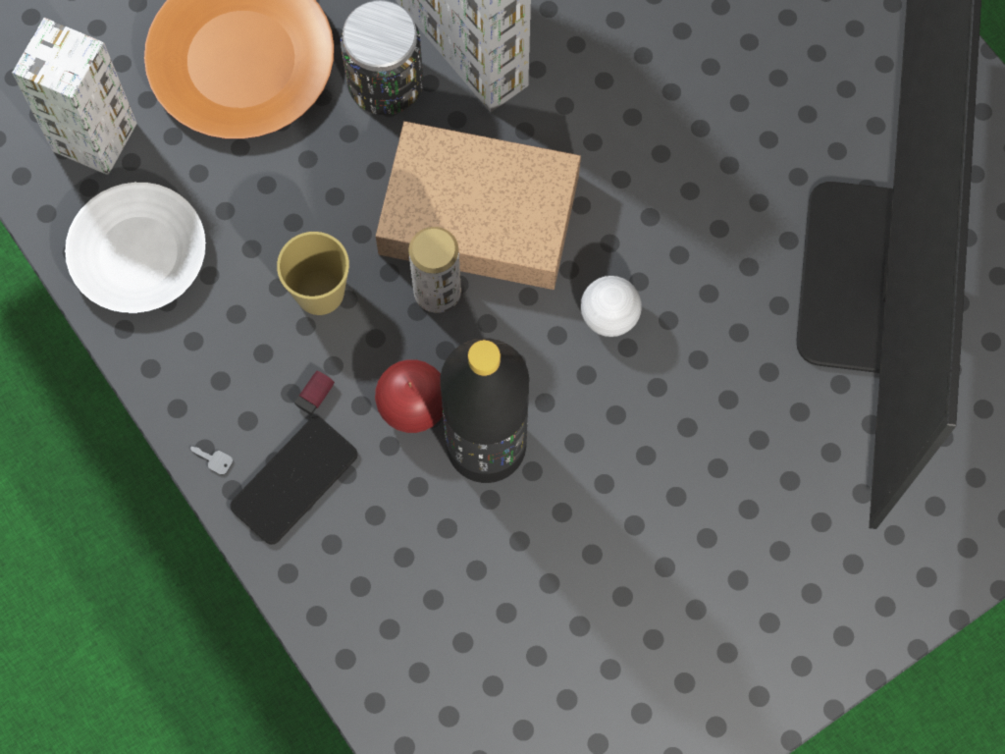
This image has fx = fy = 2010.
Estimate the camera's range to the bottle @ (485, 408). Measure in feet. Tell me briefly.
Around 6.4 ft.
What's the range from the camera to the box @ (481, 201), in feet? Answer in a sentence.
It's roughly 7.3 ft from the lens.
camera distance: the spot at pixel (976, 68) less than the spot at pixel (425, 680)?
yes
